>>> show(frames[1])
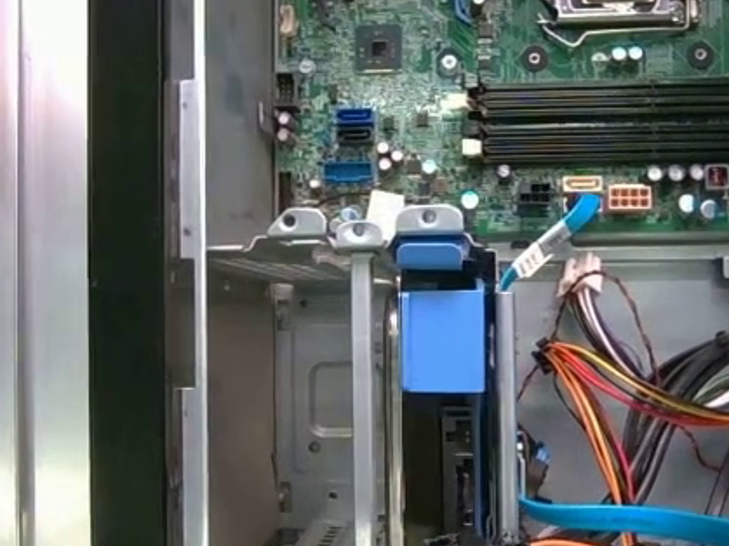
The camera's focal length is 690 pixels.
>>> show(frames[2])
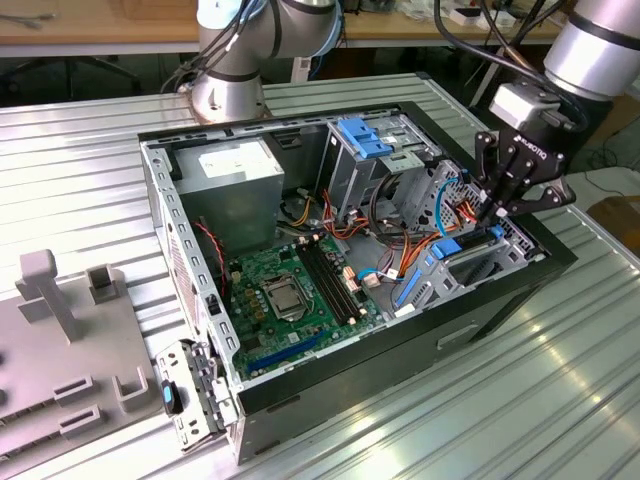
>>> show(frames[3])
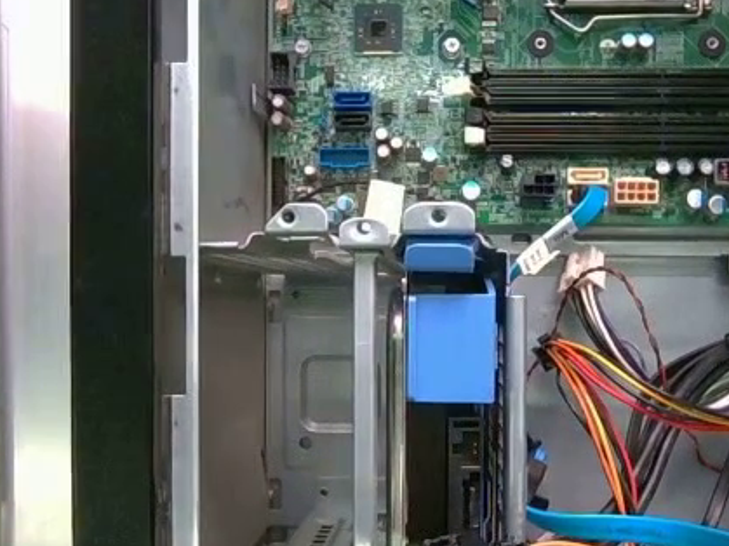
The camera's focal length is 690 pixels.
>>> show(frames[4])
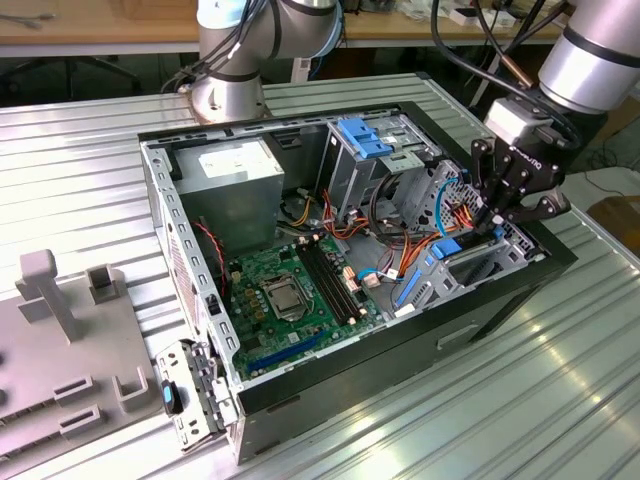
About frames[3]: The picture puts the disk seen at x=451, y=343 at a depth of 16.5 centimetres.
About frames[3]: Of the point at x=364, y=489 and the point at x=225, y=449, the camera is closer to the point at x=364, y=489.
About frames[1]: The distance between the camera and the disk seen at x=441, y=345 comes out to 17.6 centimetres.
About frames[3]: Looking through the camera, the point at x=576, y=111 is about 30.1 centimetres away.
